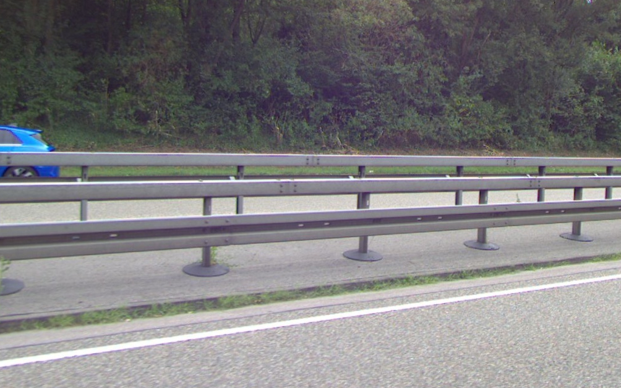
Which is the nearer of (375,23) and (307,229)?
(307,229)

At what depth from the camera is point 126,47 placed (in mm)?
24632

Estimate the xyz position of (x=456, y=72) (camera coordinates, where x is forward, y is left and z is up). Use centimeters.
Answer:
(3045, -747, 599)

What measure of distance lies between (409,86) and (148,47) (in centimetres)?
1304

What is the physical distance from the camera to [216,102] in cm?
2532

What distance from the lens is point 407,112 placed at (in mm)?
29392

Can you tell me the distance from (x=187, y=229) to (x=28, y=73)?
59.7ft

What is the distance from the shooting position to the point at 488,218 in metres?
8.19

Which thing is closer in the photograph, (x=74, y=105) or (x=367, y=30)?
(x=74, y=105)

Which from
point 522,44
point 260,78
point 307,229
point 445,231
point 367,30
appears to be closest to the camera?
point 307,229

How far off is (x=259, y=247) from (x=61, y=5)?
21851mm

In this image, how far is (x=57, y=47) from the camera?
22.9 m

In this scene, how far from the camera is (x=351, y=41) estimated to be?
27.7 metres

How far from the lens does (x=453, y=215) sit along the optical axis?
7896mm

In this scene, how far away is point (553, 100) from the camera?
3490 cm

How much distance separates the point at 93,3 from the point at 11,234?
22699 millimetres

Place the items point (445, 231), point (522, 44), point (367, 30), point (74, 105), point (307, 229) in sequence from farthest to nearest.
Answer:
1. point (522, 44)
2. point (367, 30)
3. point (74, 105)
4. point (445, 231)
5. point (307, 229)

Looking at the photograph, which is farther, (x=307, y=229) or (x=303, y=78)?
(x=303, y=78)

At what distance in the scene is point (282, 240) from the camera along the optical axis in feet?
25.9

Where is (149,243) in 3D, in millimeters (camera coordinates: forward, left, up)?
(6135, 1573, -455)

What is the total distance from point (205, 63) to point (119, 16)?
4171mm

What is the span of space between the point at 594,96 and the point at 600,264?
32.9m

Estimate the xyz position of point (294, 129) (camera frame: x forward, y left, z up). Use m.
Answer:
(27.77, 0.70, 2.83)
